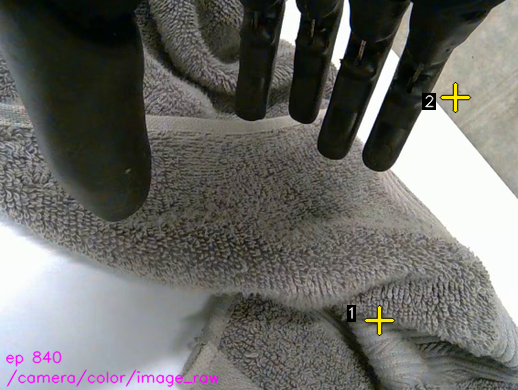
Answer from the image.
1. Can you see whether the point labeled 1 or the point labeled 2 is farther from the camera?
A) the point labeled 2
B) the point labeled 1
A
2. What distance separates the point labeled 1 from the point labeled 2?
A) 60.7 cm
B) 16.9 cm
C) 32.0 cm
A
